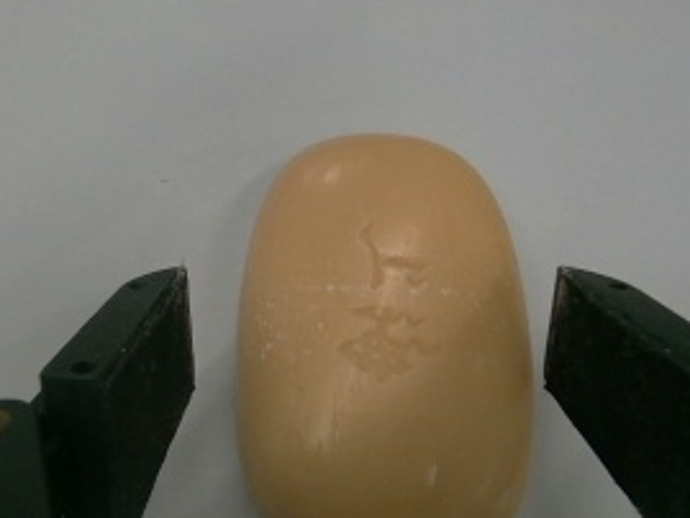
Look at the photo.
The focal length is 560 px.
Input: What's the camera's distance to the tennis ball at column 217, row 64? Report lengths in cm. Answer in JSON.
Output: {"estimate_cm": null}
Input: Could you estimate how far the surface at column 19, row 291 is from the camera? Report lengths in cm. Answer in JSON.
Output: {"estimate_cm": 12.6}
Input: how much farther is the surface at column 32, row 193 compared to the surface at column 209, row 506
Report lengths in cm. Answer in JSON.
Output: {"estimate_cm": 2.9}
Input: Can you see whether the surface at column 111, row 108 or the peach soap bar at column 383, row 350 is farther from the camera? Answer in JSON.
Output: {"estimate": "surface at column 111, row 108"}
